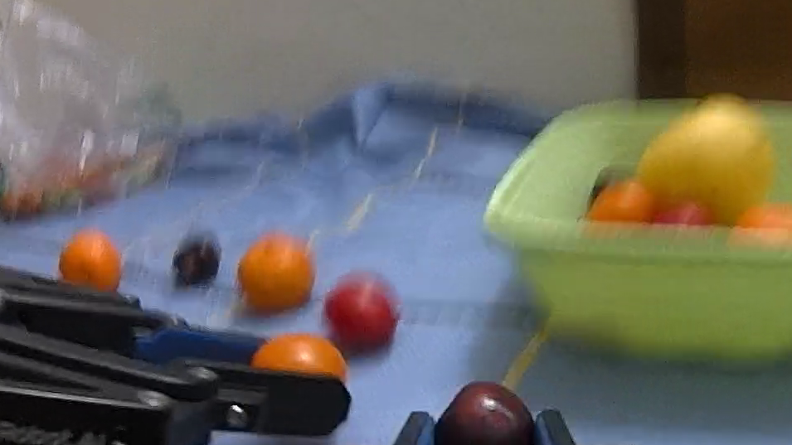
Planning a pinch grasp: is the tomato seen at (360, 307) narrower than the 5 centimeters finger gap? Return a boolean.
true
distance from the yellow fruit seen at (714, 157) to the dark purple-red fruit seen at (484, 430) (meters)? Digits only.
0.166
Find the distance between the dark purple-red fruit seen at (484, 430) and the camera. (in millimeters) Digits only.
140
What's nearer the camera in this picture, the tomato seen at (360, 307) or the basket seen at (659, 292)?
basket
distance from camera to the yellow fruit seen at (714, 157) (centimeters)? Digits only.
24.3
